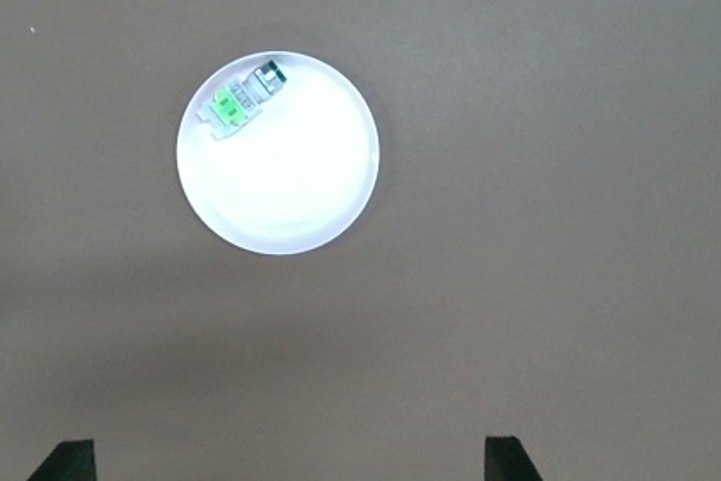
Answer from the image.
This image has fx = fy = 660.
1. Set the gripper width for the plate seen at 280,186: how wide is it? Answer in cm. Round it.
18 centimeters
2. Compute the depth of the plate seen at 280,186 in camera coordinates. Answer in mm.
I'd say 612 millimeters.
